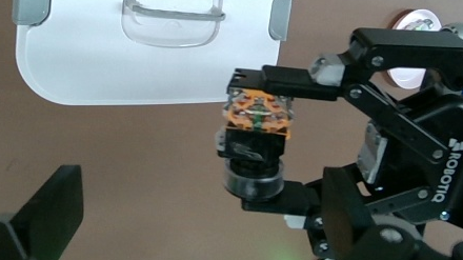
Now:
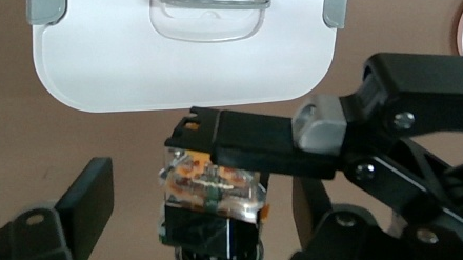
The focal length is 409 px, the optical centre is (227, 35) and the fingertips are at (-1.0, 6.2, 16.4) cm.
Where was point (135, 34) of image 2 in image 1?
[108, 37]
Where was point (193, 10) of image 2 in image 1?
[159, 19]
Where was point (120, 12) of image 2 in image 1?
[96, 17]
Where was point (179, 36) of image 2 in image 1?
[146, 41]
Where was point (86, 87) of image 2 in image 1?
[64, 83]
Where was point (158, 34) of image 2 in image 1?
[128, 38]
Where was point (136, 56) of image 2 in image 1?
[108, 56]
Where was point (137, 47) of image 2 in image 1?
[109, 49]
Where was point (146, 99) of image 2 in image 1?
[116, 95]
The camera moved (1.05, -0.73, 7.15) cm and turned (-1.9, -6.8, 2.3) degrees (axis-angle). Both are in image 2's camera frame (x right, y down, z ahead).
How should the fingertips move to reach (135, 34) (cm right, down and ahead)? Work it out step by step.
In image 1: (108, 37)
Lens distortion: small
Corrected for the turn = (108, 37) rotated by (1.9, 6.8, -2.3) degrees = (159, 27)
Shift in x = 159 − 135 = 24 px
Pixels from centre = 159 − 227 = -68 px
Depth = (focal length × move right − pixels from centre × move ahead) / shift = (409 × 1.05 − (-68) × 7.15) / 24 = (429.45 − (-486.2)) / 24 = 915.65 / 24 = 38.2 cm
Right of the camera = (x − centre x) × depth / focal length = (135 − 227) × 38.2 / 409 = -8.6 cm
Down from the camera = (y − centre y) × depth / focal length = (34 − 35) × 38.2 / 409 = -0.1 cm
Offset = (right, down, depth) − fingertips = (-8.6, -0.1, 38.2) − (-1.0, 6.2, 16.4) = (-7.6, -6.3, 21.8) cm
Between the fingers? no
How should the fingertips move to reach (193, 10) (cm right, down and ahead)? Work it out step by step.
In image 1: (159, 19)
Lens distortion: small
Corrected for the turn = (159, 19) rotated by (1.9, 6.8, -2.3) degrees = (207, 7)
Shift in x = 207 − 193 = 14 px
Pixels from centre = 207 − 227 = -20 px
Depth = (focal length × move right − pixels from centre × move ahead) / shift = (409 × 1.05 − (-20) × 7.15) / 14 = (429.45 − (-143)) / 14 = 572.45 / 14 = 40.9 cm
Right of the camera = (x − centre x) × depth / focal length = (193 − 227) × 40.9 / 409 = -3.4 cm
Down from the camera = (y − centre y) × depth / focal length = (10 − 35) × 40.9 / 409 = -2.5 cm
Offset = (right, down, depth) − fingertips = (-3.4, -2.5, 40.9) − (-1.0, 6.2, 16.4) = (-2.4, -8.7, 24.5) cm
Between the fingers? no
